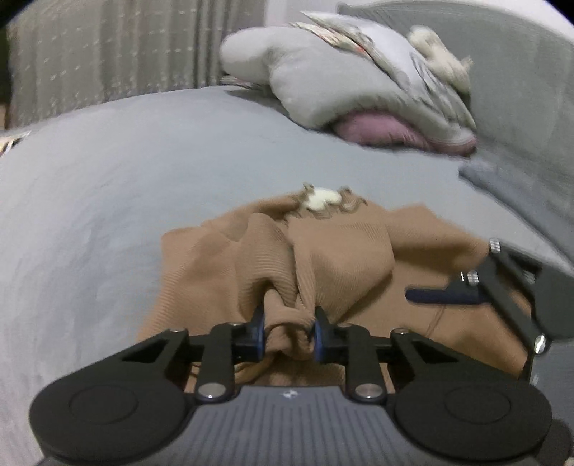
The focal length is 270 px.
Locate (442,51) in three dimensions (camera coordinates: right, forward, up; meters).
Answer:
(0.513, 0.592, 0.666)

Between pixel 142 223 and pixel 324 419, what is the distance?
298 mm

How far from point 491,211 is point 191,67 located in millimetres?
2290

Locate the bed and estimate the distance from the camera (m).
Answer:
(144, 172), 0.374 m

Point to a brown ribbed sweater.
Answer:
[337,258]

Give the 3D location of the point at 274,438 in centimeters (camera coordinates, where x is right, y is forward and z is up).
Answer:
(-0.3, 4.4, -3.8)

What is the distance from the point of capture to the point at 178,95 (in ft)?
3.16

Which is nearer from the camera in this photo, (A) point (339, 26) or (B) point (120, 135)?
(B) point (120, 135)

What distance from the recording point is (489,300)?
0.14m

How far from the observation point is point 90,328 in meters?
0.17

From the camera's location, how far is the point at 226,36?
168.0 cm

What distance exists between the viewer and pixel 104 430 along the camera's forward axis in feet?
0.12

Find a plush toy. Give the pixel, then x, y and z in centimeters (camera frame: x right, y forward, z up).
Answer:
(441, 61), at (47.2, 56.9, 58.5)

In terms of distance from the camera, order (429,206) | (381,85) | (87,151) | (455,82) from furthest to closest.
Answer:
(455,82) > (381,85) > (87,151) > (429,206)

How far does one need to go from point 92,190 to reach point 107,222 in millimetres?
112

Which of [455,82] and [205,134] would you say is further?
[455,82]

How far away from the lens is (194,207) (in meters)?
0.31

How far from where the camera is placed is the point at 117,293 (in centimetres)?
20.1

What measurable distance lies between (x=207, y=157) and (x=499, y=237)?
1.720 feet

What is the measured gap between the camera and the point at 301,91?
58.6 cm
